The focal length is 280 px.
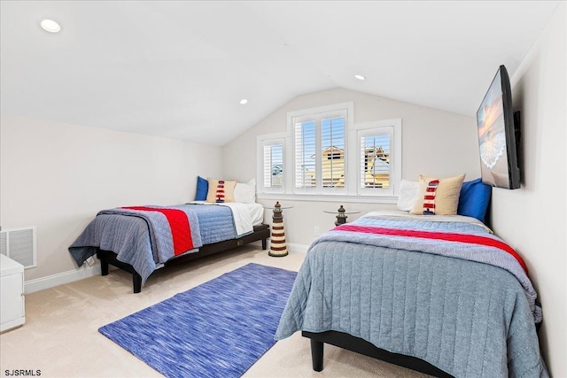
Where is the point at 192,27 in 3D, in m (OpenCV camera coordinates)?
(-0.77, -1.36, 2.39)

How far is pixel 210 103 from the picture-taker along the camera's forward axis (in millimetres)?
3668

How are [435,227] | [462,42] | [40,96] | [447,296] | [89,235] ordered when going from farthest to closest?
1. [89,235]
2. [40,96]
3. [435,227]
4. [462,42]
5. [447,296]

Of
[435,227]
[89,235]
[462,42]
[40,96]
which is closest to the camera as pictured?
[462,42]

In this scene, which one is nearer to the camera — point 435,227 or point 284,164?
point 435,227

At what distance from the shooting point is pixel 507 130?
1.38 m

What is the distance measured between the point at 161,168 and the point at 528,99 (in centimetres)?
400

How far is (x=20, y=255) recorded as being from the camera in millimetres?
2725

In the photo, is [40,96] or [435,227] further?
[40,96]

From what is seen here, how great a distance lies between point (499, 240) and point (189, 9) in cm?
267

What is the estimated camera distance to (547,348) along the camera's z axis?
3.92ft

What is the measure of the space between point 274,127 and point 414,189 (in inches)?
90.6

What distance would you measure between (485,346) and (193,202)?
3.96m

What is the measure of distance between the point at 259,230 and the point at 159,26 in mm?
2855

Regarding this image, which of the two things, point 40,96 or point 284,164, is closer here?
point 40,96

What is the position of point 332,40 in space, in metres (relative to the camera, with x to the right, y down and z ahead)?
(0.38, -1.15, 2.20)

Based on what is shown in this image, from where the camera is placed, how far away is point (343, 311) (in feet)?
4.90

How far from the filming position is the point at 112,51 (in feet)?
7.85

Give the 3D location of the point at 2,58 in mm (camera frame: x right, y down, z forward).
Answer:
(-2132, -987, 2146)

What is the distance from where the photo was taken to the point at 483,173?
7.40 feet

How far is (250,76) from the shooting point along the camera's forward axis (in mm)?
3377

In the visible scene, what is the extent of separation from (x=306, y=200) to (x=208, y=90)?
2016 millimetres

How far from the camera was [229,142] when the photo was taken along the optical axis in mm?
5012
